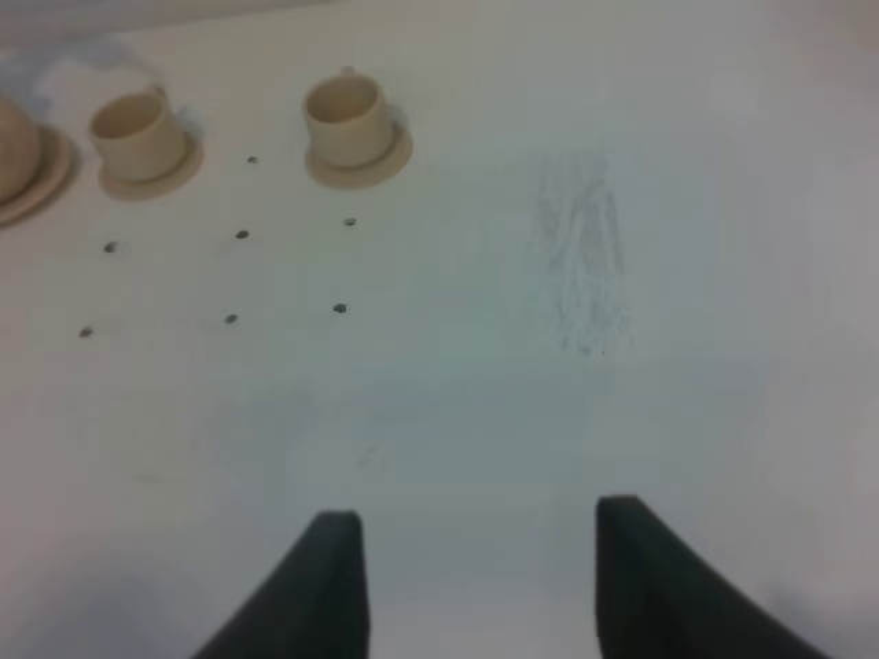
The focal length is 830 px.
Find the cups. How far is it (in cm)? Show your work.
Pixel: (138, 135)
Edge pixels: (123, 97), (155, 180)
Size in pixels = √((155 - 123)² + (180 - 97)²) = 89 px
Actual size ≈ 6.1 cm
Distance from the camera = focal length · actual size / size in pixels = 830 · 6.1 / 89 = 56.9 cm
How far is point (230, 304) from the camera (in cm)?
49.7
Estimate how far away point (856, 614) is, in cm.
33.3
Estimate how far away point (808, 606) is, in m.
0.338
